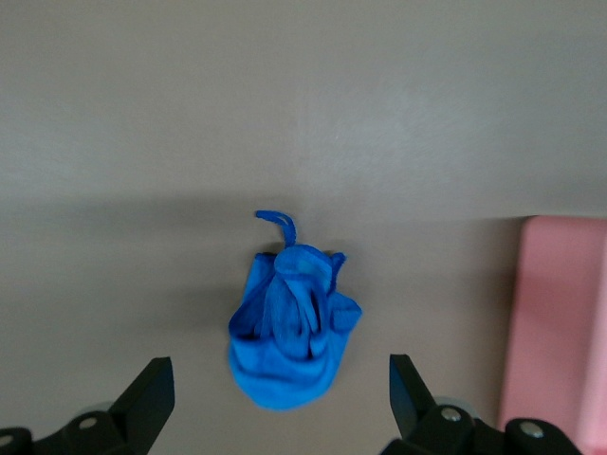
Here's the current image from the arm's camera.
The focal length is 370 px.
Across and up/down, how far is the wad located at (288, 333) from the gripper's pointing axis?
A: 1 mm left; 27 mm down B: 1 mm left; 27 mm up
A

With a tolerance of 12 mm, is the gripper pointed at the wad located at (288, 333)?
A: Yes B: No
B

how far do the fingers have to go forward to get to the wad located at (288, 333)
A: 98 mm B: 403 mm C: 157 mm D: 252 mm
A

